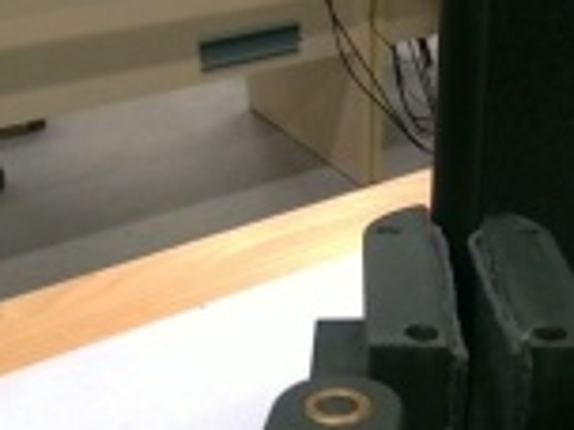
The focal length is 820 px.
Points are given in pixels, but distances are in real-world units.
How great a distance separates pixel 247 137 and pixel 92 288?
1.637 metres

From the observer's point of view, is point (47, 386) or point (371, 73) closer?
point (47, 386)

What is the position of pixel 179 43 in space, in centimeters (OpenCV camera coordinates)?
(-19.4, -31.6, 154.2)

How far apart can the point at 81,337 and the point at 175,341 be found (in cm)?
7.3

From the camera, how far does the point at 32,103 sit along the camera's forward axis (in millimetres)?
1469

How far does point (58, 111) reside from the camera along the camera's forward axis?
4.908ft

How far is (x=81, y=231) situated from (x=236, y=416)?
4.771ft

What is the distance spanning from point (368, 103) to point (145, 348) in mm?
1442

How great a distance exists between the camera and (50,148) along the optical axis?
212.1 centimetres

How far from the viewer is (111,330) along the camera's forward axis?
475 mm

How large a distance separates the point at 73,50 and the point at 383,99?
0.688 m

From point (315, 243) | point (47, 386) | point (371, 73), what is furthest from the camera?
point (371, 73)

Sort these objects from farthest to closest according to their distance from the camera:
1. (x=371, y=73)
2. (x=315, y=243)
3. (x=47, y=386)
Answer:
(x=371, y=73) → (x=315, y=243) → (x=47, y=386)

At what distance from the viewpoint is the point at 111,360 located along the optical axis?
0.418 m

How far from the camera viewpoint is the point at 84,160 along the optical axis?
206.1cm

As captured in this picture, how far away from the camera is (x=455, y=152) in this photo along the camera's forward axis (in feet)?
0.291

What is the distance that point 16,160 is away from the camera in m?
2.072

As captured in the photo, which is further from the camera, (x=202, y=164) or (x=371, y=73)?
(x=202, y=164)

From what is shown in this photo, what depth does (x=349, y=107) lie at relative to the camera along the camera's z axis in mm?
1854

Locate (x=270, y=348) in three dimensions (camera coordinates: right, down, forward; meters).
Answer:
(-0.008, 0.068, 0.419)

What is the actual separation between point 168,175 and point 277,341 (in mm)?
1580

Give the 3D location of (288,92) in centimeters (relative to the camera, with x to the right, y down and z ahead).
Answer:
(1.0, -30.7, 206.9)
